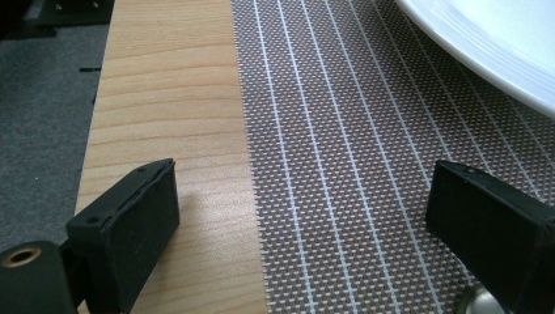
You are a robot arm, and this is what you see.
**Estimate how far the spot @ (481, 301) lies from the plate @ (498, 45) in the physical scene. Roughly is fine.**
Approximately 9 centimeters

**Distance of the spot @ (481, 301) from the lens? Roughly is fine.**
Approximately 8 centimeters

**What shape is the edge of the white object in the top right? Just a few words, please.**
Smoothly curved, like an arc

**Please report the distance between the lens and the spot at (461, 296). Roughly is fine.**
Approximately 9 centimeters

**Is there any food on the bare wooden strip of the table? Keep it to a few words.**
No, none there

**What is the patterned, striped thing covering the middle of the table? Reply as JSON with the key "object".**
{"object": "placemat"}

